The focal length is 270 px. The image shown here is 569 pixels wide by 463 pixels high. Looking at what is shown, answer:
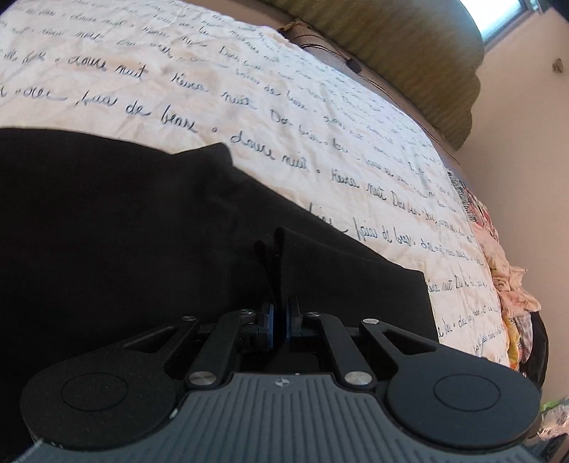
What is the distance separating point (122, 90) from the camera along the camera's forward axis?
18.1 centimetres

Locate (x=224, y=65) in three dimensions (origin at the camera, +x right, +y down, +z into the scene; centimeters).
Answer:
(-7.6, -23.0, 28.8)

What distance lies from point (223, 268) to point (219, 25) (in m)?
0.453

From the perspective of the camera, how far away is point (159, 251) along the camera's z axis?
14.2cm

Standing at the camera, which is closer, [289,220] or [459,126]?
[289,220]

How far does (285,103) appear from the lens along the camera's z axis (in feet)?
1.055

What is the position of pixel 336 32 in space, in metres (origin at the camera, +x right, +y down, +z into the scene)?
(0.275, -1.059, 1.023)

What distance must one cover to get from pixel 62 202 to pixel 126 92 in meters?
0.133

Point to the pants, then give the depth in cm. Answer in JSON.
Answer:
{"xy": [125, 214], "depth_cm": 13.8}

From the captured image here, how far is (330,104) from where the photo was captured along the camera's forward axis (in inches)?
16.15

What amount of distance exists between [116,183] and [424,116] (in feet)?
6.663

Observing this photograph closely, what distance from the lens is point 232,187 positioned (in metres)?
0.194

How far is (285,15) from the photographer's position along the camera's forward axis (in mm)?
935

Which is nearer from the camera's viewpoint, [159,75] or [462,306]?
[159,75]

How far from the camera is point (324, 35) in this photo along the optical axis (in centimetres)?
103.5

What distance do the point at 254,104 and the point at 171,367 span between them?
28.7cm

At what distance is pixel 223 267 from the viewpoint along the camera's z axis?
164mm

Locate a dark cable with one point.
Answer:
[341, 57]

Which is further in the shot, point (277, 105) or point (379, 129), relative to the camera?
point (379, 129)
